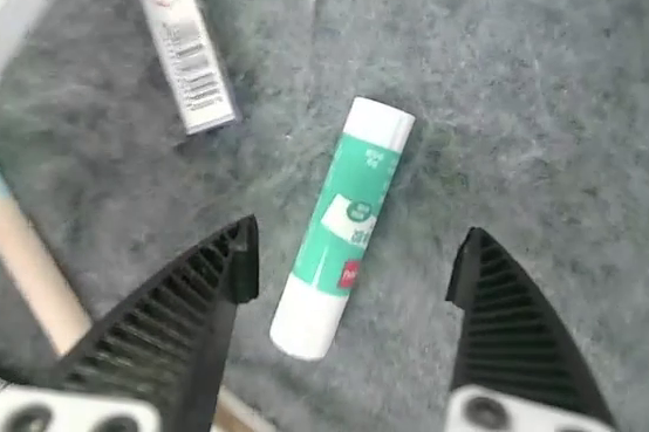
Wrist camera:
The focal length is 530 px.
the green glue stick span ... 9 centimetres
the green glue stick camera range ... 18 centimetres
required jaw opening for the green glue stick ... 2 centimetres
